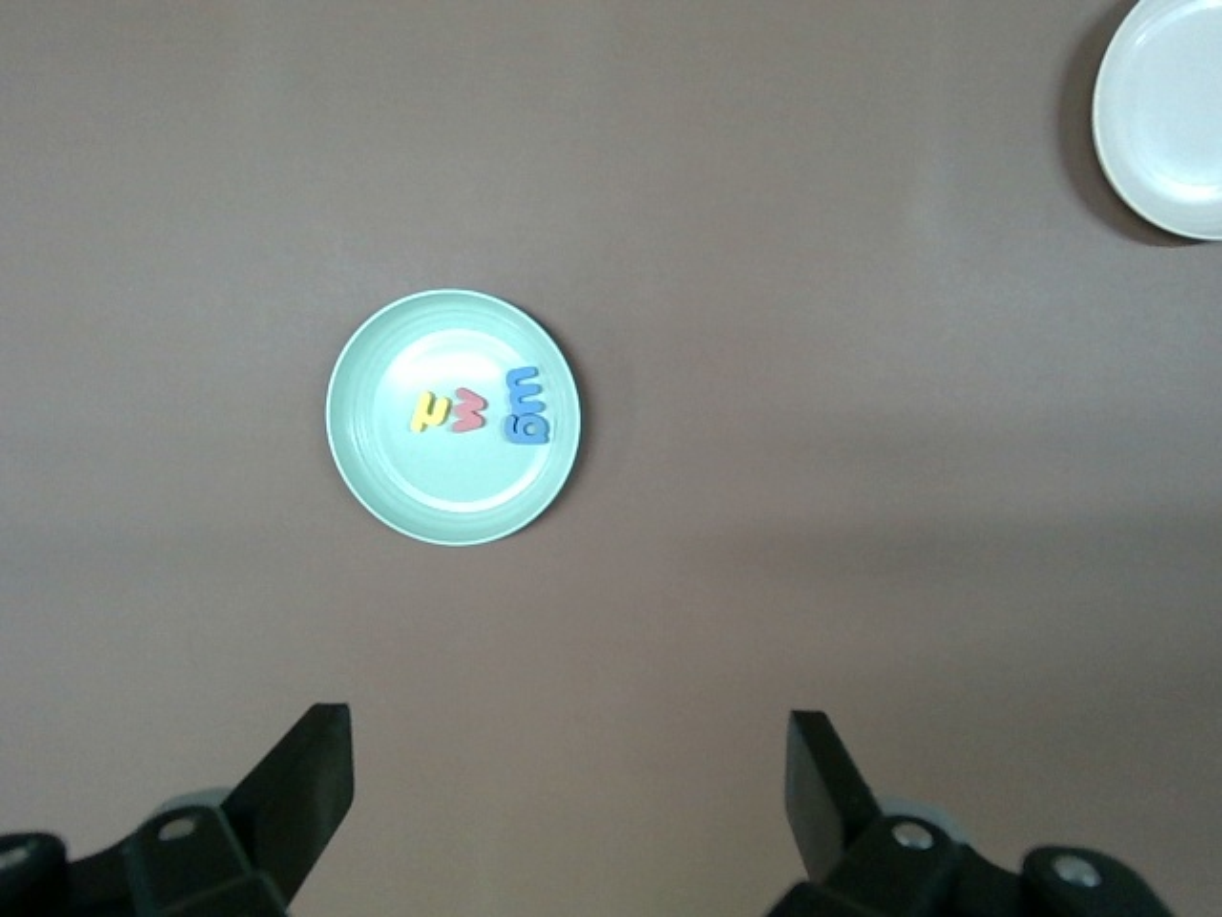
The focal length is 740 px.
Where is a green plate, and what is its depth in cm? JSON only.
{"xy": [449, 501], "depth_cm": 60.4}
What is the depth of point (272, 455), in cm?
61.1
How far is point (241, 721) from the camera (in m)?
0.643
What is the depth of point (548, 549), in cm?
61.4
